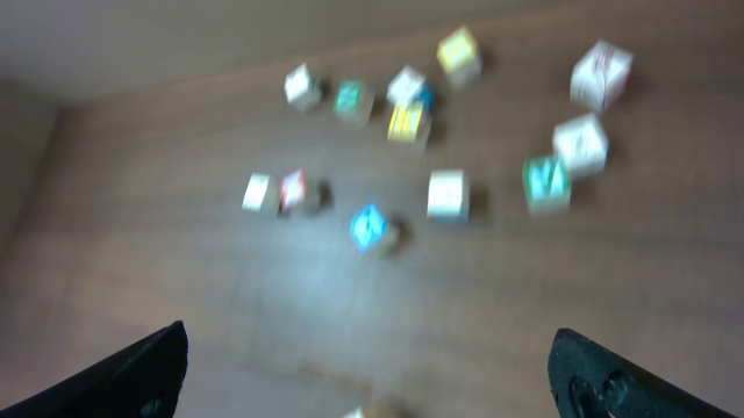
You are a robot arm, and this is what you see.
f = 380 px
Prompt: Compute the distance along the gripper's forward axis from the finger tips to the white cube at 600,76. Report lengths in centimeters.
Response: Counting only the direction the gripper points, the white cube at 600,76 is ahead of the jaw tips by 24.0 centimeters.

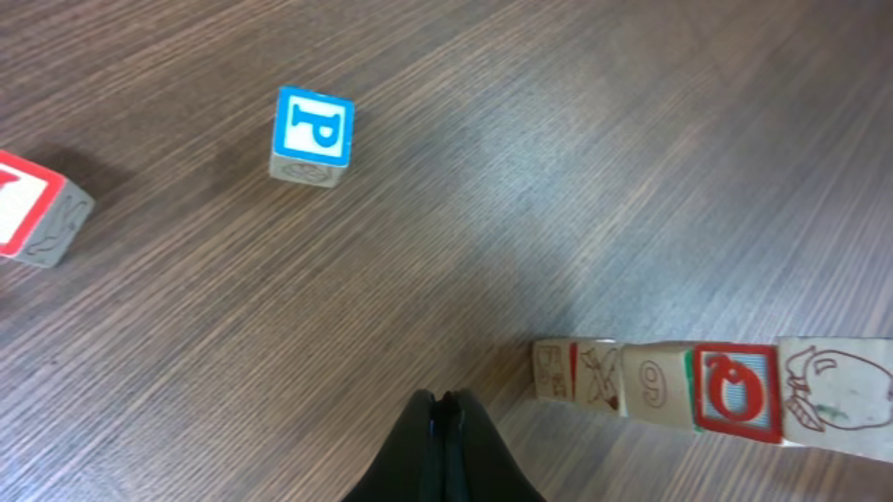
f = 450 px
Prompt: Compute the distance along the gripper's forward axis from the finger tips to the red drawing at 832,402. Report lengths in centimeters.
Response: Counting only the direction the gripper points, the red drawing at 832,402 is ahead of the jaw tips by 2.1 centimeters.

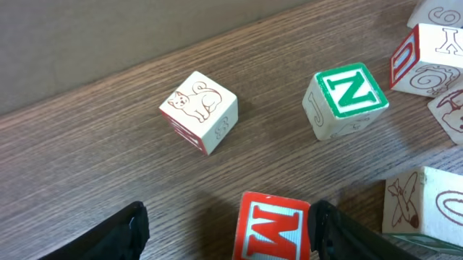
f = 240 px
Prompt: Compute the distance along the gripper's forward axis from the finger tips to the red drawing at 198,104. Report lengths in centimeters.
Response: Counting only the direction the gripper points, the red drawing at 198,104 is ahead of the jaw tips by 4.8 centimeters.

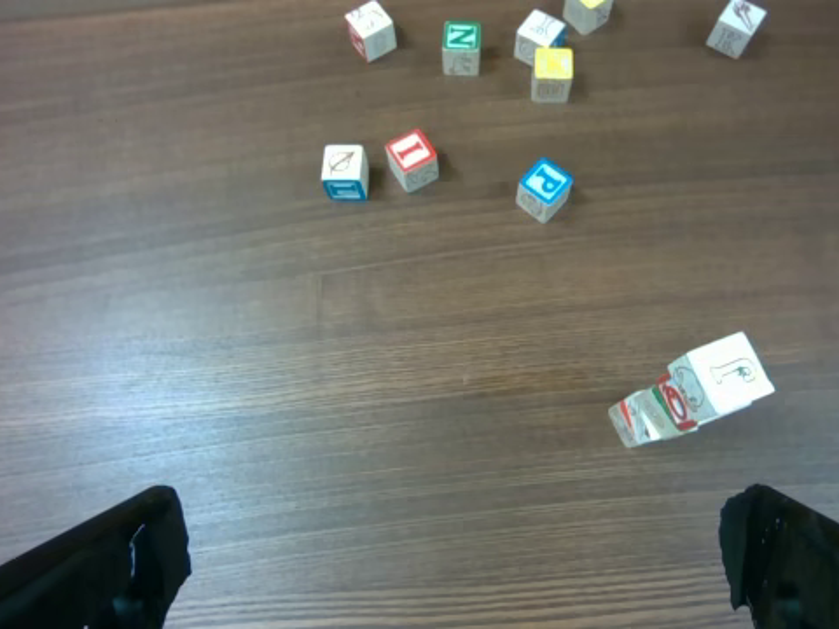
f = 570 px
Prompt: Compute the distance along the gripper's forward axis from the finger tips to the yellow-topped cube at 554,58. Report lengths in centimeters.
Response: Counting only the direction the gripper points, the yellow-topped cube at 554,58 is ahead of the jaw tips by 42.9 centimeters.

